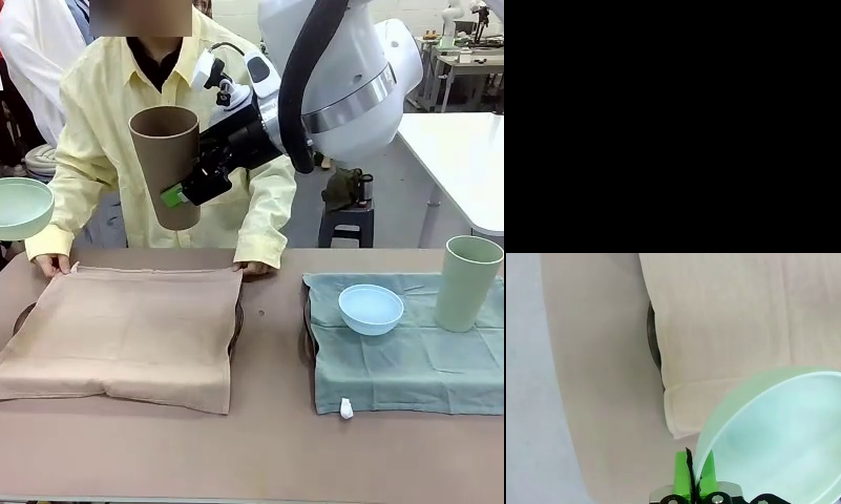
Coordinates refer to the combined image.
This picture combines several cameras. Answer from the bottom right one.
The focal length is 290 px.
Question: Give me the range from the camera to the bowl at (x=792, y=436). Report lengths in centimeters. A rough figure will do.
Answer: 19 cm

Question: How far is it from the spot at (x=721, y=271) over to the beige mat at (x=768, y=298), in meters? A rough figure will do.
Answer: 0.08 m

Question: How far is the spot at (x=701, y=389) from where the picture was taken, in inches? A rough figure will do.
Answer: 18 in

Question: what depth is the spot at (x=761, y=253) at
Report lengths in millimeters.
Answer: 404 mm

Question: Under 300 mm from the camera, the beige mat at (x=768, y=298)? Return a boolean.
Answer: false

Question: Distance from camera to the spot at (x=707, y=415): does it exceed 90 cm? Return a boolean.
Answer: false

